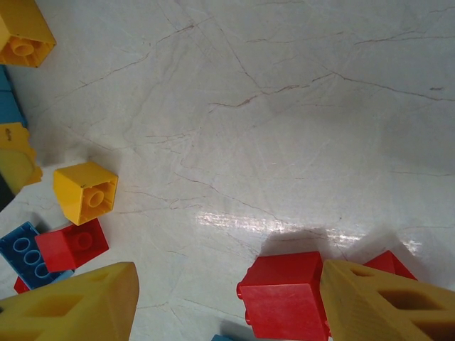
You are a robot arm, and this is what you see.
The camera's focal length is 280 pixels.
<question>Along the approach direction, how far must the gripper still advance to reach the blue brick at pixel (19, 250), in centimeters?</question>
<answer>12.3</answer>
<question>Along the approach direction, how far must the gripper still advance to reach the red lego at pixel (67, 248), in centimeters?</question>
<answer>9.1</answer>
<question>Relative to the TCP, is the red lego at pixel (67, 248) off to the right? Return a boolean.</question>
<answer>false</answer>
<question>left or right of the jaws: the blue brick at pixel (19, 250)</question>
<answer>left</answer>
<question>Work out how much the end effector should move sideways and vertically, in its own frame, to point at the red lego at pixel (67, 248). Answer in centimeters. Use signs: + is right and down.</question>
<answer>-11.8, 6.9</answer>
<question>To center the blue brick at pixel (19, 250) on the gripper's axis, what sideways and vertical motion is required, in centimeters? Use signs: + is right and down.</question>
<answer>-18.6, 10.1</answer>
